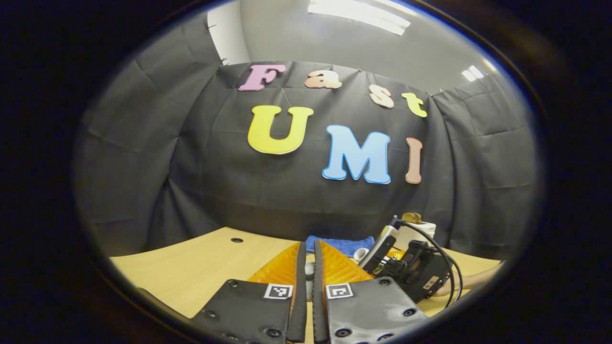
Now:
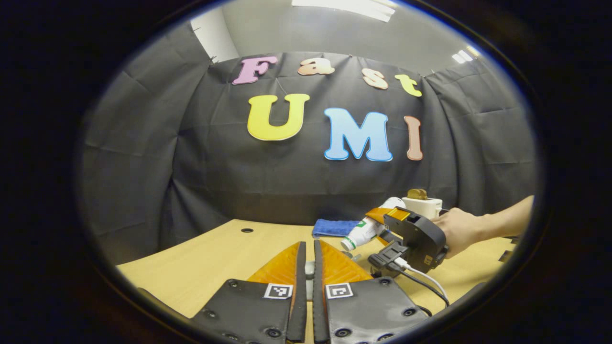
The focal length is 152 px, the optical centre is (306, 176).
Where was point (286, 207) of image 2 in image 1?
[278, 221]
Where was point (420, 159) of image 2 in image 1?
[418, 183]
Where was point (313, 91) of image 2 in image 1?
[318, 105]
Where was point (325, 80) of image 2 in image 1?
[331, 95]
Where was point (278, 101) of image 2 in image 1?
[281, 112]
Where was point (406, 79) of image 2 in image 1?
[413, 97]
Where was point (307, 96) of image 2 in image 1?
[311, 111]
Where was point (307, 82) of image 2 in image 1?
[312, 95]
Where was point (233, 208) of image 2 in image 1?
[225, 216]
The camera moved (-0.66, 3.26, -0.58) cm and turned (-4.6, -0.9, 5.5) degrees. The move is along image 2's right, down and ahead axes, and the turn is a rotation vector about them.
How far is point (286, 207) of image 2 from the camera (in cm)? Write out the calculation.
In image 1: (278, 221)
Lens distortion: too large to triangulate
Depth ≈ 76.2 cm
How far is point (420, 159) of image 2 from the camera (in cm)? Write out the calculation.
In image 1: (418, 183)
Lens distortion: too large to triangulate
Depth ≈ 75.4 cm
